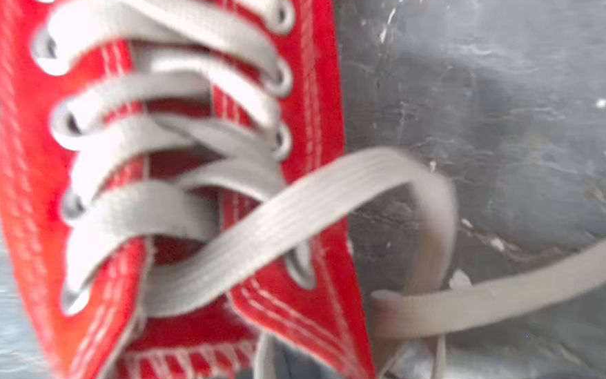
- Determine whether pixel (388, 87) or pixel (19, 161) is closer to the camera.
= pixel (19, 161)
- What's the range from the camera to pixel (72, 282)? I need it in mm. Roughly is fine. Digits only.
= 95
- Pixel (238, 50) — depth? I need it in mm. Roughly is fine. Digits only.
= 112
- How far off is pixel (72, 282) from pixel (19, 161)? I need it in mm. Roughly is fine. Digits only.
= 29
